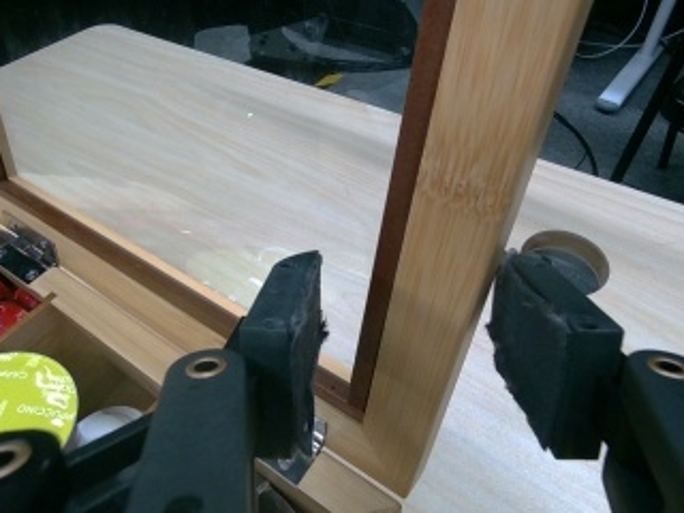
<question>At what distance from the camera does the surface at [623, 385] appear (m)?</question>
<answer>Roughly 0.065 m from the viewpoint.</answer>
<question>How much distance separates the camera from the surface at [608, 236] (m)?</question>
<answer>Approximately 0.276 m.</answer>
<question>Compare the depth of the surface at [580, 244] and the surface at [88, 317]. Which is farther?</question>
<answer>That would be the surface at [580, 244].</answer>
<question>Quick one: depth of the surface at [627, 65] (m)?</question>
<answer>Close to 1.504 m.</answer>
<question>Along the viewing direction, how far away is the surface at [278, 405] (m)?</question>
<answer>Estimated at 0.070 m.</answer>
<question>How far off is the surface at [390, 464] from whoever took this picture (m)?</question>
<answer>It's about 0.125 m away.</answer>
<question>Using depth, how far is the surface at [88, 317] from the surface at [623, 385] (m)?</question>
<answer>It's about 0.172 m.</answer>
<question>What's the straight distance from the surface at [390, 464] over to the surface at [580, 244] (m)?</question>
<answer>It comes to 0.208 m.</answer>
